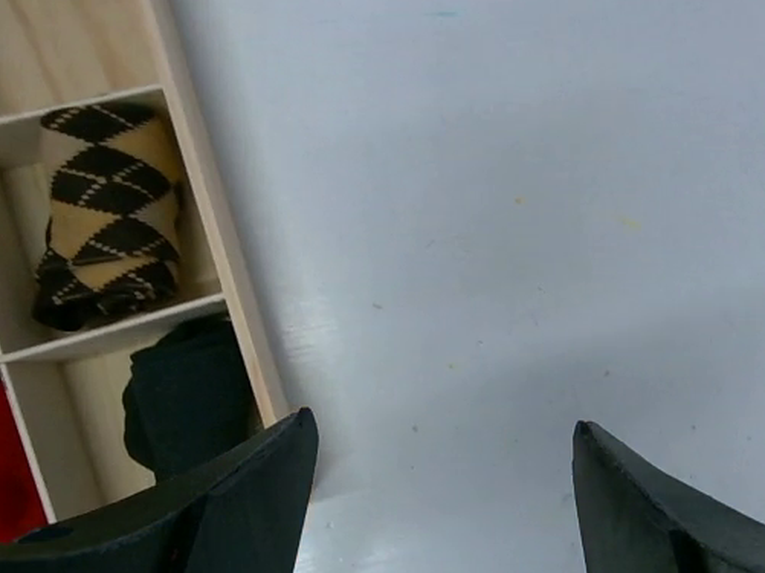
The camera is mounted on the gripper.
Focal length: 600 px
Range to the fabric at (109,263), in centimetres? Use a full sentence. The fabric at (109,263) is at a depth of 28.7 cm.
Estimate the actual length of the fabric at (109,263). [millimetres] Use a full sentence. Measured along its longest side, the fabric at (109,263) is about 106 mm.
